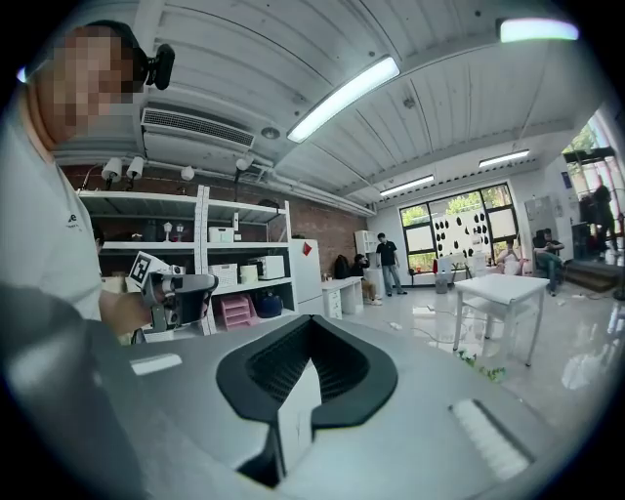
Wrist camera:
[request] If you measured from the camera, would the shelving at (252,285) or point (343,270) be closer? Tell me briefly.
[reply] The shelving at (252,285), I think.
